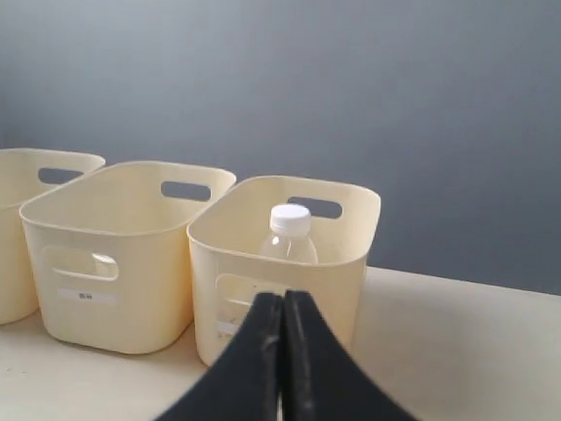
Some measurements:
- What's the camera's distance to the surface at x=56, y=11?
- Around 103.7 cm.
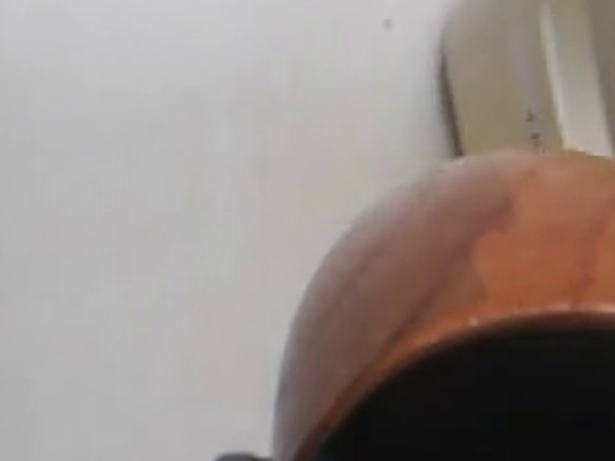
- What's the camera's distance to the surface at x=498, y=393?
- Around 15.3 cm.
